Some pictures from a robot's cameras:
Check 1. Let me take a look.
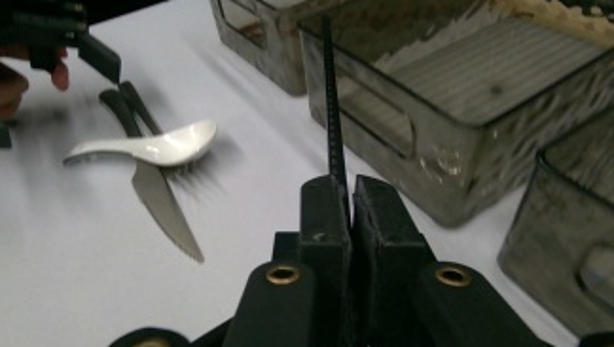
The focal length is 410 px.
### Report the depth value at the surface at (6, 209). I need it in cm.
29.3 cm

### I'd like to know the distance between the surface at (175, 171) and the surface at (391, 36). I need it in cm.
20.0 cm

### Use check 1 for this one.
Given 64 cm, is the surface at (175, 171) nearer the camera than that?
Yes

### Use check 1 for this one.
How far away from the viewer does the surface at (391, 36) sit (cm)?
33.4 cm

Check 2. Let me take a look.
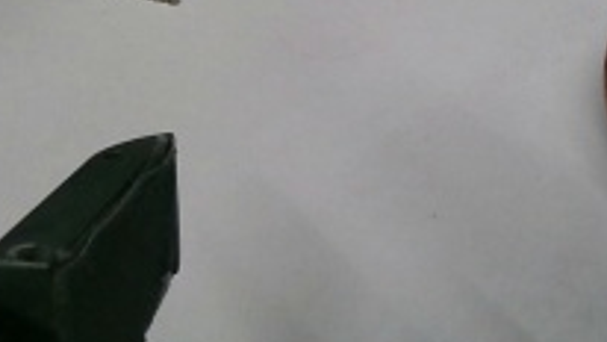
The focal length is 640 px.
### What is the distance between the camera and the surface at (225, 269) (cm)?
14.8 cm

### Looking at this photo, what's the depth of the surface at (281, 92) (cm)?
18.0 cm

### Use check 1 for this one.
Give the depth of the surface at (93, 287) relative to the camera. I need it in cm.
23.6 cm

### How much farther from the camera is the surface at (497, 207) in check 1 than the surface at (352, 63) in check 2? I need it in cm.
6.0 cm

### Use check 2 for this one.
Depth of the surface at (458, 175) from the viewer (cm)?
15.1 cm

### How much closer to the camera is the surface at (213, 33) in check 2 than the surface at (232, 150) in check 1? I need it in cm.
10.7 cm

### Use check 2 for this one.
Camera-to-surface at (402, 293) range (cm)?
13.6 cm

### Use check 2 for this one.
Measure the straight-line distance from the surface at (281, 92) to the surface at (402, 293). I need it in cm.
7.0 cm

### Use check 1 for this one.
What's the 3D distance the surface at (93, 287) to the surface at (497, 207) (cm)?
24.0 cm

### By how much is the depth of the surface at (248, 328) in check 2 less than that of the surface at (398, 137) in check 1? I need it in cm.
9.3 cm

